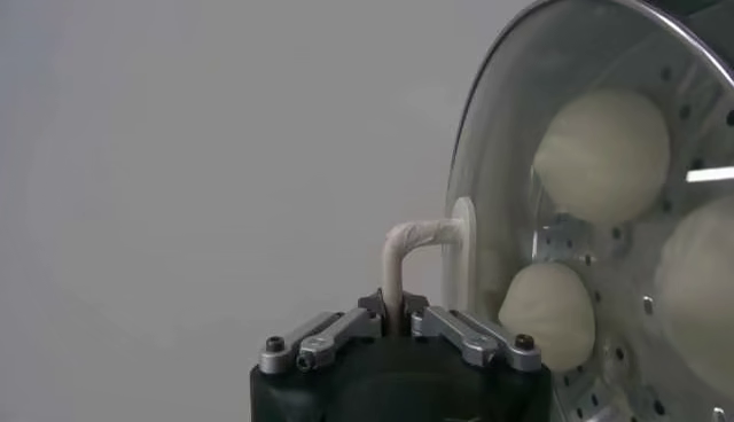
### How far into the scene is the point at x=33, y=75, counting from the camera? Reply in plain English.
Measured from the camera, the point at x=33, y=75 is 0.446 m away.

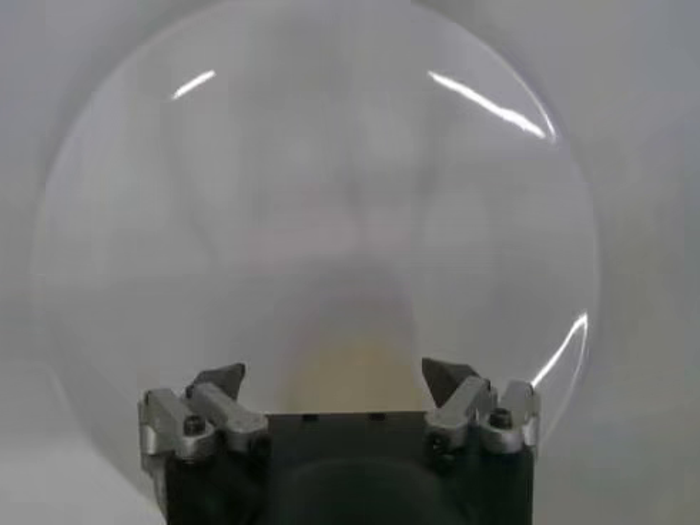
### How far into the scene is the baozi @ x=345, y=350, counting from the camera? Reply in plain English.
Measured from the camera, the baozi @ x=345, y=350 is 0.282 m away.

